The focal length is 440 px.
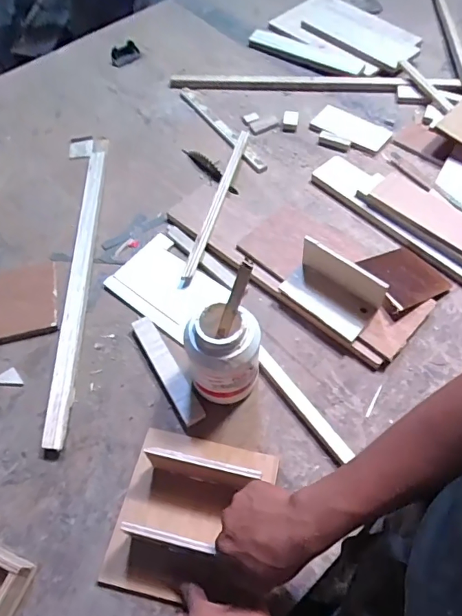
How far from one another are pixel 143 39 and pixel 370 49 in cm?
59.8

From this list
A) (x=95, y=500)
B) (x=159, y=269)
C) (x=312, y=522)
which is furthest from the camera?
(x=159, y=269)

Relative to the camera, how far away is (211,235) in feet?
2.588

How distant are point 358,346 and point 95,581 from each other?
465 mm

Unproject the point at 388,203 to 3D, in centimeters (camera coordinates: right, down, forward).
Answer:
(28.2, -18.8, 79.8)

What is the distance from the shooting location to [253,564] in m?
0.424

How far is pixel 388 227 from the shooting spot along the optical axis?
0.805m

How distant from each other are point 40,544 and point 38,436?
0.139m

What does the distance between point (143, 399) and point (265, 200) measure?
445mm

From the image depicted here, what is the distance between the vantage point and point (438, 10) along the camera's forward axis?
130.3 cm

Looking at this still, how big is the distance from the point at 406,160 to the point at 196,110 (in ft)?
1.595

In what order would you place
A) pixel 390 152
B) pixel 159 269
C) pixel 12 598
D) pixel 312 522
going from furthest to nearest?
1. pixel 390 152
2. pixel 159 269
3. pixel 12 598
4. pixel 312 522

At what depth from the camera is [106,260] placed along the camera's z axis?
0.801m

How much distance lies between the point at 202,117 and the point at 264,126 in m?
0.149

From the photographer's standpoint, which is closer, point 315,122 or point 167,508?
point 167,508

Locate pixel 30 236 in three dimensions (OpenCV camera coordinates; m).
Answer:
(-0.376, -0.135, 0.834)

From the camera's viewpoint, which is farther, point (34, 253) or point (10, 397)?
point (34, 253)

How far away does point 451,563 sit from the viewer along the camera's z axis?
0.300m

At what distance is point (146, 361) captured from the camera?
68.0 cm

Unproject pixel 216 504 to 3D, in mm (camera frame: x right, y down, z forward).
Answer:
(-19, 253, 569)

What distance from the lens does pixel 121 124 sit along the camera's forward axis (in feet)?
3.353

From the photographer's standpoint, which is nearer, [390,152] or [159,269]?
[159,269]

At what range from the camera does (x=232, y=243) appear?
2.564ft
